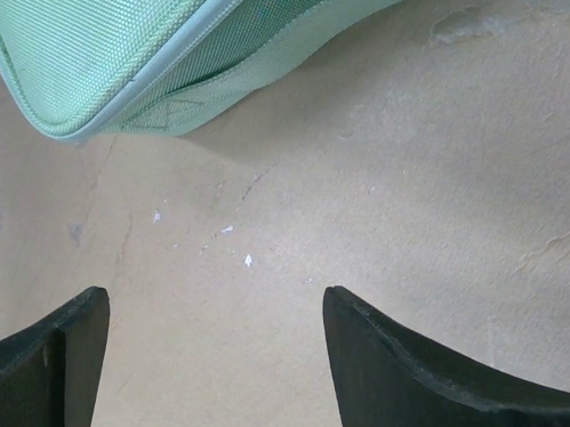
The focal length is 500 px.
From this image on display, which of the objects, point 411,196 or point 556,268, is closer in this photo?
point 556,268

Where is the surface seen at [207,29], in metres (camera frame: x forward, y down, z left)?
(0.162, -0.059, 0.025)

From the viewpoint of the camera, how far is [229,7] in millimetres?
156

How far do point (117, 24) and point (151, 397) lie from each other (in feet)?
0.837

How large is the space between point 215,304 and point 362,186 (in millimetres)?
116

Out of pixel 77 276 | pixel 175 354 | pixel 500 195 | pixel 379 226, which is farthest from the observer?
pixel 77 276

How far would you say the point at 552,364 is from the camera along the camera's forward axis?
215 millimetres

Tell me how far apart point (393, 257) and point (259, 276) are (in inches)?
3.00

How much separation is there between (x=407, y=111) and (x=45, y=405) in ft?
0.631

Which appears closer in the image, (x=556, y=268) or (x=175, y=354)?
(x=556, y=268)

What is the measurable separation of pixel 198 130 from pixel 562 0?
177mm

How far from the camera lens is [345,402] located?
0.410ft

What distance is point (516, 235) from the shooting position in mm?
216

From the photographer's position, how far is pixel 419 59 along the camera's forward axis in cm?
22.7

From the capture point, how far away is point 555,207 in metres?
0.209

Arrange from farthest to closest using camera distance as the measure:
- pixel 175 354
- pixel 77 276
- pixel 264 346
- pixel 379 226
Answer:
pixel 77 276, pixel 175 354, pixel 264 346, pixel 379 226

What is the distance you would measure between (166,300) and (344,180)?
144 millimetres

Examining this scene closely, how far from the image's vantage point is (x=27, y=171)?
14.56 inches

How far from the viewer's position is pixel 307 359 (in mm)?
270

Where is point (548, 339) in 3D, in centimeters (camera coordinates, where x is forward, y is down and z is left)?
(21.4, 5.2, -10.7)

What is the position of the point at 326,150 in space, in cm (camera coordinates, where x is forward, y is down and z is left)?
(25.1, -3.1, -1.9)

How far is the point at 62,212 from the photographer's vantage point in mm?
355

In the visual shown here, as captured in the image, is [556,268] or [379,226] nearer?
[556,268]
